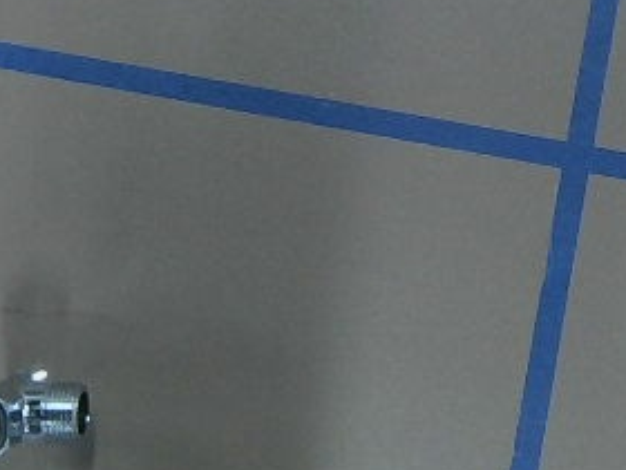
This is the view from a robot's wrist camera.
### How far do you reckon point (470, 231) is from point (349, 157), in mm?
About 53 millimeters.

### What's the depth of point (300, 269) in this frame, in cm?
Looks like 38.9 centimeters.

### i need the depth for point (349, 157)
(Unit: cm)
Close to 38.8 centimeters.

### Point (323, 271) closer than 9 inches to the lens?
no

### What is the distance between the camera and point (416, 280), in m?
Its depth is about 0.387 meters.

